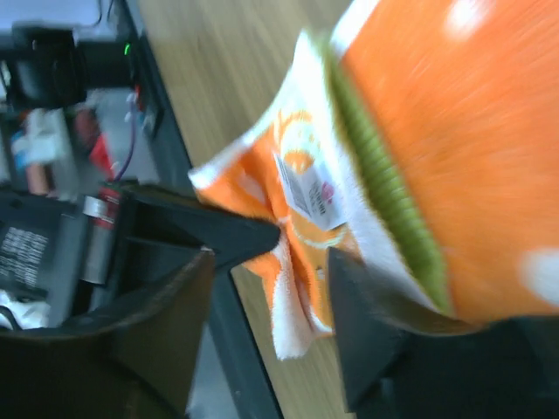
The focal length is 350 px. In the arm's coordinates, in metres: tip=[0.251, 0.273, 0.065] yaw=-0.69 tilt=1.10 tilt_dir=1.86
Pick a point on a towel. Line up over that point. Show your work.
Towel: pixel (403, 150)
Where the gripper would land: (314, 243)
Gap right in the image ~ 0.037 m
Gap up in the image ~ 0.048 m
Image right, in the arm's axes = (cos(yaw), sin(yaw)) = (cos(-0.69), sin(-0.69)) = (0.771, -0.637)
Image up, in the arm's axes = (-sin(yaw), cos(yaw)) = (0.637, 0.771)
Move = gap right * image right + gap up * image up = 0.037 * (0.771, -0.637) + 0.048 * (0.637, 0.771) = (0.059, 0.013) m
Goal = tip + move = (0.251, 0.273) + (0.059, 0.013) = (0.310, 0.286) m
Length of the move = sqrt(0.059**2 + 0.013**2) = 0.060 m
Lined up before moving (within 0.02 m)? 0.060 >= 0.02, so no
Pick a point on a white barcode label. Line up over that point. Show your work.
White barcode label: pixel (309, 191)
Where the gripper would land: (314, 243)
Gap right in the image ~ -0.003 m
Gap up in the image ~ 0.024 m
Image right, in the arm's axes = (cos(yaw), sin(yaw)) = (cos(-0.69), sin(-0.69)) = (0.771, -0.637)
Image up, in the arm's axes = (-sin(yaw), cos(yaw)) = (0.637, 0.771)
Move = gap right * image right + gap up * image up = -0.003 * (0.771, -0.637) + 0.024 * (0.637, 0.771) = (0.013, 0.020) m
Goal = tip + move = (0.251, 0.273) + (0.013, 0.020) = (0.264, 0.293) m
Length of the move = sqrt(0.013**2 + 0.020**2) = 0.024 m
Lined up before moving (within 0.02 m)? 0.024 >= 0.02, so no
